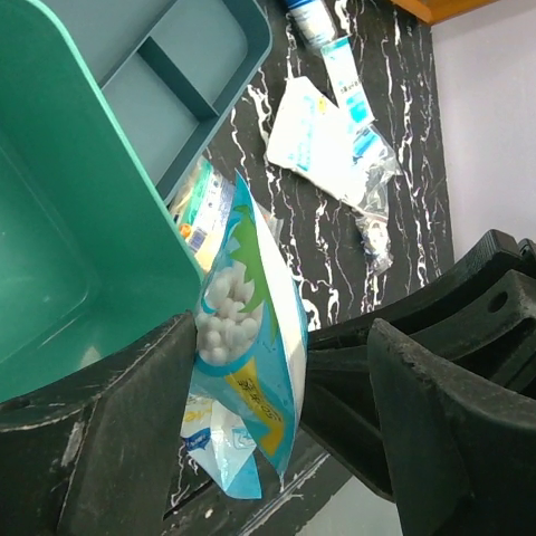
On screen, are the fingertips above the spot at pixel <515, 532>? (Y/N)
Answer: Y
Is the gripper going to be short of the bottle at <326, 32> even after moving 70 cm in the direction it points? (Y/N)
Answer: N
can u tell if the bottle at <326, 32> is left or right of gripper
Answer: Right
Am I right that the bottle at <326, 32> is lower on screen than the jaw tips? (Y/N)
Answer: N
